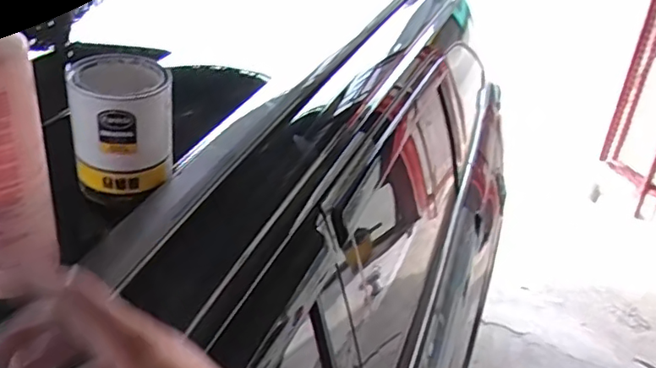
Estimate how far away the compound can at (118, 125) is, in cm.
60.4
